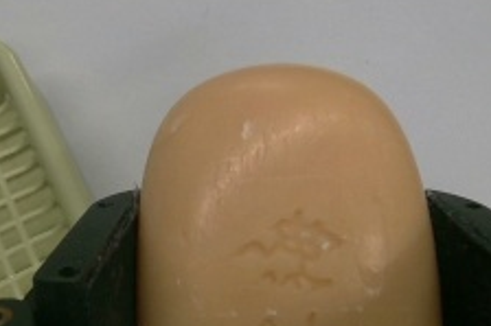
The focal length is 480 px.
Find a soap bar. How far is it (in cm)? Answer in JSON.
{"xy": [292, 320], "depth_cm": 7.3}
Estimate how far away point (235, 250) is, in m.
0.077
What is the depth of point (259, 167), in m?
0.079
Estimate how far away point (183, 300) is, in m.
0.077
